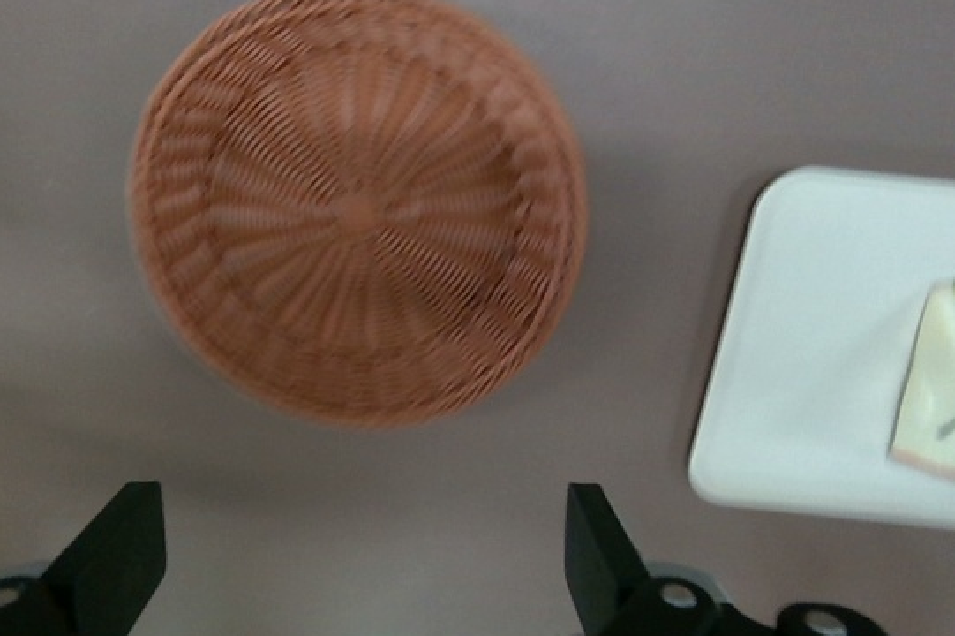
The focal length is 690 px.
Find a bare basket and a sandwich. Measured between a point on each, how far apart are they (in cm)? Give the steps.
Bare basket: pixel (355, 204), depth ≈ 48.0 cm
Sandwich: pixel (947, 407), depth ≈ 48.7 cm
Difference in the image plane ≈ 44.6 cm
Depth difference = 48.7 - 48.0 = 0.7 cm
Distance = √(difference in the image plane² + depth difference²) = √(44.6² + 0.7²) = 44.6 cm
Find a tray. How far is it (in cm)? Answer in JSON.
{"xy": [832, 354], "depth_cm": 50.5}
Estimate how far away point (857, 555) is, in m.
0.562
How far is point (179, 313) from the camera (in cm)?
47.0
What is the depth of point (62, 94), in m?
0.476
